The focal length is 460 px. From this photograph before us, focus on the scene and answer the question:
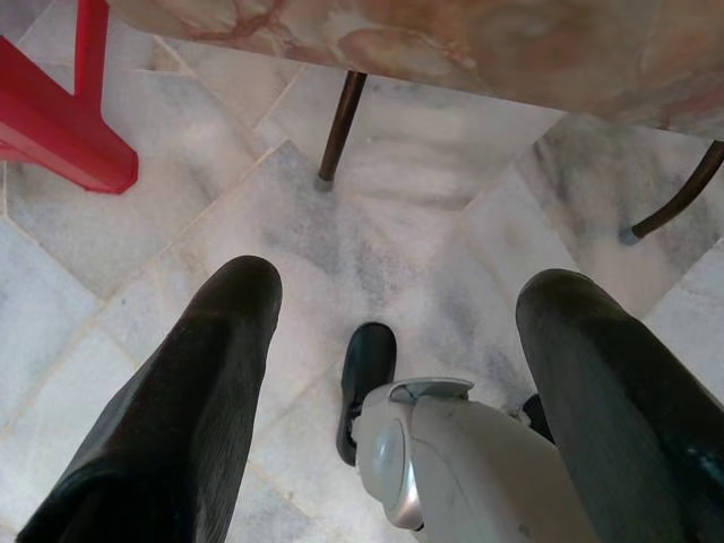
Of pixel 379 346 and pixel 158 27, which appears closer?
pixel 158 27

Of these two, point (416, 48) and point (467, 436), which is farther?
point (416, 48)

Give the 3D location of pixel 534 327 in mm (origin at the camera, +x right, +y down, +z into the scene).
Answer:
(35, 12, 97)

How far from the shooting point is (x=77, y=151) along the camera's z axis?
0.514m

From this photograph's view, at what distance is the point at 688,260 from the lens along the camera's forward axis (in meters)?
0.718

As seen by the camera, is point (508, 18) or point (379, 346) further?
point (379, 346)

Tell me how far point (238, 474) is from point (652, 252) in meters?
0.793

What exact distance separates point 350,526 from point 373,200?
466 mm

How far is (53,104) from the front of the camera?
1.525 ft

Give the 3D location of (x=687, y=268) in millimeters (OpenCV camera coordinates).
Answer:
(507, -3, 719)

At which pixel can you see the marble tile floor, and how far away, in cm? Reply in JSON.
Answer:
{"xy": [227, 227], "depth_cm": 64.3}

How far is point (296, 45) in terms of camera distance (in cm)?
38.1

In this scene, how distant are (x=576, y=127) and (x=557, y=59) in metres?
0.393

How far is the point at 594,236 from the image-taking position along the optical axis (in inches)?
27.63

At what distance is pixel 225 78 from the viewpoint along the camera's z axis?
0.650 meters

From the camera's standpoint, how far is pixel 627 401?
65mm

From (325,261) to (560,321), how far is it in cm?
57.8

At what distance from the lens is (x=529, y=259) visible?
0.689 m
